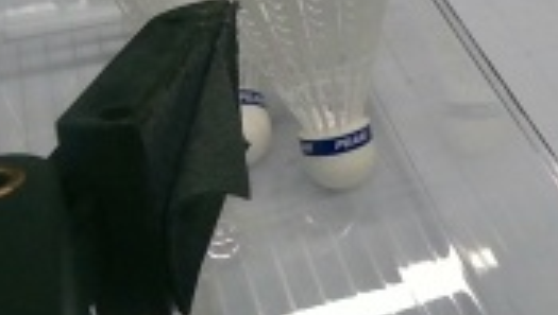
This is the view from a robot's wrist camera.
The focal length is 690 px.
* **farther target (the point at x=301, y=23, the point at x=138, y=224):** the point at x=301, y=23
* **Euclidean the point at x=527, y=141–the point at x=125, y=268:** 12.6 cm
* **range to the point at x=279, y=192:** 26.0 cm
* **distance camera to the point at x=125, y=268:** 8.6 cm
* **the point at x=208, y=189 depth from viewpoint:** 10.1 cm
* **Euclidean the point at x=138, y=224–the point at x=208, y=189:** 1.9 cm
